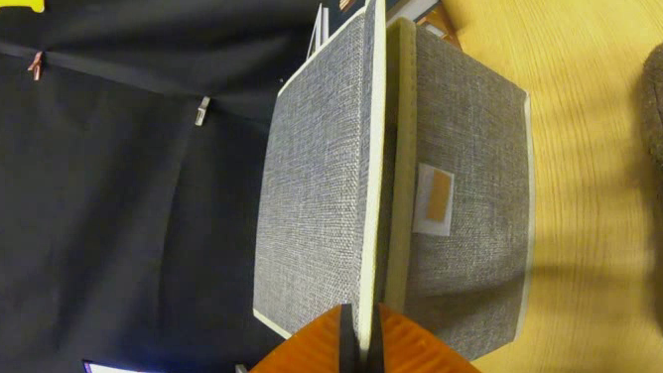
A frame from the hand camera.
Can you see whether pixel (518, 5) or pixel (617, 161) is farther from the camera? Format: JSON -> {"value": "pixel (518, 5)"}
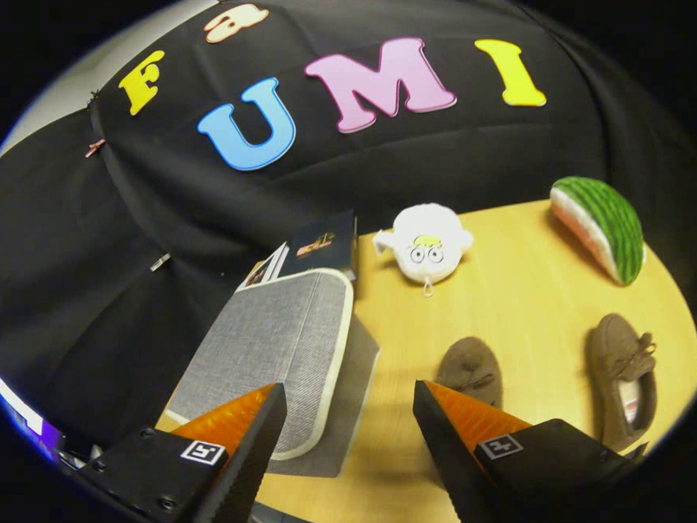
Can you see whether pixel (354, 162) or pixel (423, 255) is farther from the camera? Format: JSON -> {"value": "pixel (354, 162)"}
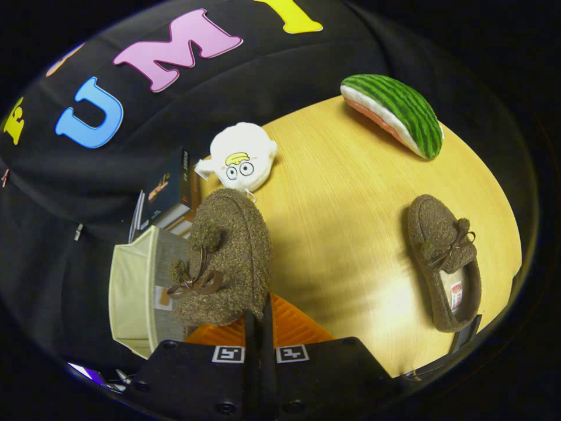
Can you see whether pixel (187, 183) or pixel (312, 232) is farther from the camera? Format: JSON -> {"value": "pixel (187, 183)"}
